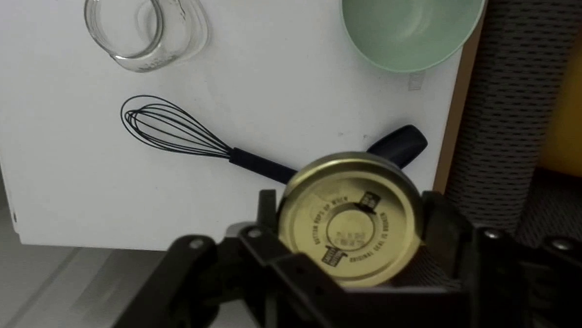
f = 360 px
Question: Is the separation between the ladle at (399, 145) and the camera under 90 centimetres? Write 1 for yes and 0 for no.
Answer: 1

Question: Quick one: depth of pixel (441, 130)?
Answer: Around 493 millimetres.

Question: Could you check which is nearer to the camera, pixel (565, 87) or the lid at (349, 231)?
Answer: The lid at (349, 231).

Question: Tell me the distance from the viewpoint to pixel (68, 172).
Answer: Around 492 millimetres.

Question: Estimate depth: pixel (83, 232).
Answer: Around 520 millimetres.

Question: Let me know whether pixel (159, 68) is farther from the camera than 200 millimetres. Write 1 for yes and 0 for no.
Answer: 1

